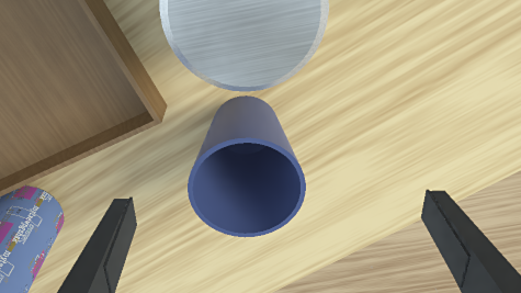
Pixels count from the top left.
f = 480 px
Give me the in-plane correction for aiming the gripper at the can at x=244, y=24. Give it in centimeters. Use signs: + is right and up.
[-1, +5]
Which one's closer to the fingers, the cup or the tray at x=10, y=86?
cup
From the wrist camera view, how far is the spot at pixel x=47, y=239 from the fingertips? Give it in centimeters.
24
How far forward is the spot at pixel x=25, y=55, measured from the fingertips along where the gripper points? Give it in centimeters.
17
Give the distance from the end effector fingertips to the spot at pixel x=80, y=110. Give it in centimeters.
22
what sideways move puts the gripper in line with the spot at pixel x=25, y=55? Give it in centimeters. Positive means right.
-16
